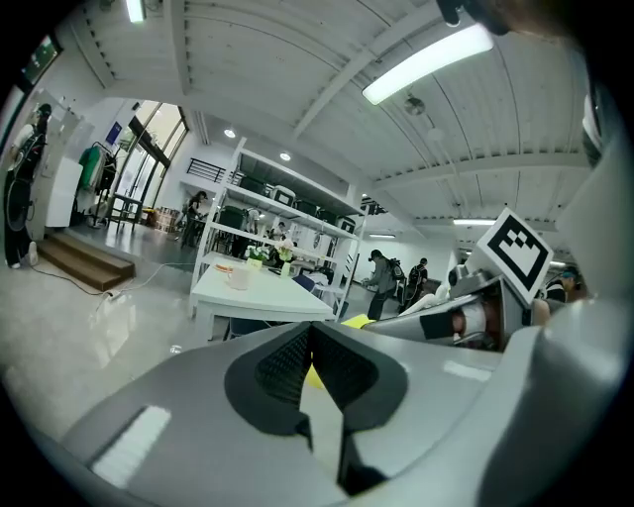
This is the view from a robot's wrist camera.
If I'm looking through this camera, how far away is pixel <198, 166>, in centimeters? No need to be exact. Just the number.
506
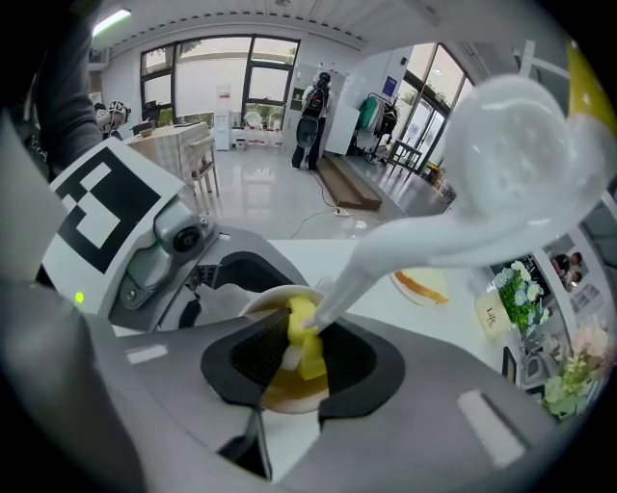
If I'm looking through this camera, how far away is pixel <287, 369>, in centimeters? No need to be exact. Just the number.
9
